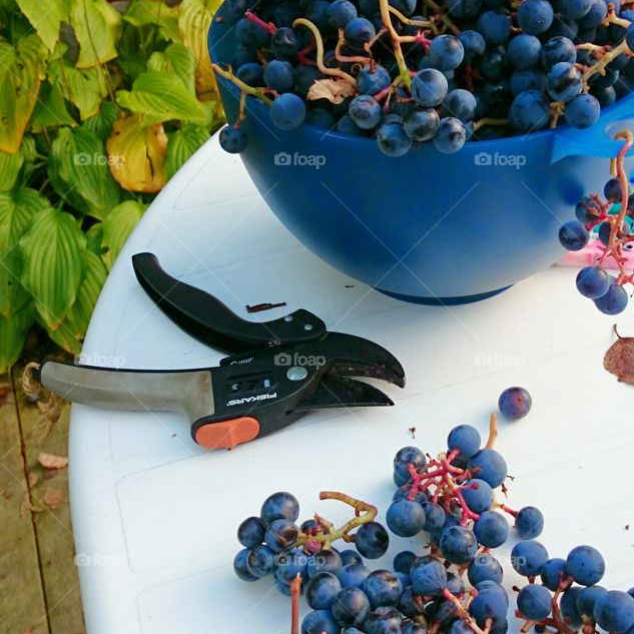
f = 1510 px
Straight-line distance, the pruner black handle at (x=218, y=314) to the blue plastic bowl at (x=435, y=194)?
17.2 cm

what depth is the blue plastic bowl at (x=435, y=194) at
78.3 cm

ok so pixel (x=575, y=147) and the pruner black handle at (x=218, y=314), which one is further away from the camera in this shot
The pruner black handle at (x=218, y=314)

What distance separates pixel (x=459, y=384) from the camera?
86.0 cm

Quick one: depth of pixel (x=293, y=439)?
83.4 cm

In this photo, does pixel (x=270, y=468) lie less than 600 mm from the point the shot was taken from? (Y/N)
N

